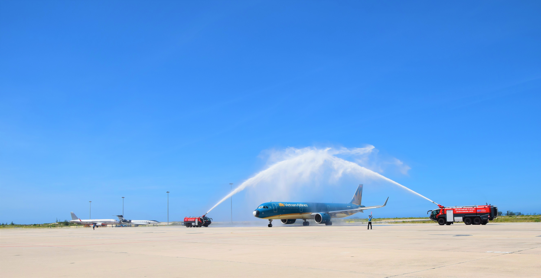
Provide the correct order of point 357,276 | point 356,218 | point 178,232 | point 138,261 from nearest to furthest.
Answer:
point 357,276 → point 138,261 → point 178,232 → point 356,218

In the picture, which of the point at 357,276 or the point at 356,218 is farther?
the point at 356,218

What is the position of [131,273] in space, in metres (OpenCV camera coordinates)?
(-3.57, 3.48, 9.86)

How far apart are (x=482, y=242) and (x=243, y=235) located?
17.3m

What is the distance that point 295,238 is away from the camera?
24.2 metres

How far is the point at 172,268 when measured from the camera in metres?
10.8

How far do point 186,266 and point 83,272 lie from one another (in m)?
2.72

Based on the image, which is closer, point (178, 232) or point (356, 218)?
point (178, 232)

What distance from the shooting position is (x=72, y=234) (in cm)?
3962

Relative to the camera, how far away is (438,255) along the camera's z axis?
41.7 feet

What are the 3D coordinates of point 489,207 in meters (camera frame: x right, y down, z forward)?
(24.98, 7.83, 43.72)

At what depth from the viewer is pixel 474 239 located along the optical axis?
20.3 meters

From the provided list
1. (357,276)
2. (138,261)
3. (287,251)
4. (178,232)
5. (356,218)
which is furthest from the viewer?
(356,218)

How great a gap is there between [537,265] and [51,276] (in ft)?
41.0

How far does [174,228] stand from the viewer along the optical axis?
58781mm

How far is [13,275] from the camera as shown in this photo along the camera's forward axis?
9.90m

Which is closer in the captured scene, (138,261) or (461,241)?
(138,261)

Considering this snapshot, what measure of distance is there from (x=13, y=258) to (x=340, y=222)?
5657cm

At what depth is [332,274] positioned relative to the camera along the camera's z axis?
9.18m

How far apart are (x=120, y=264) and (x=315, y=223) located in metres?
57.6

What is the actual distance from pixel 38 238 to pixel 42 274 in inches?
1040

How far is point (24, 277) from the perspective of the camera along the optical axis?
30.9 feet

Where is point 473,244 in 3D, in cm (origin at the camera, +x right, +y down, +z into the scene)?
(888, 464, 1677)
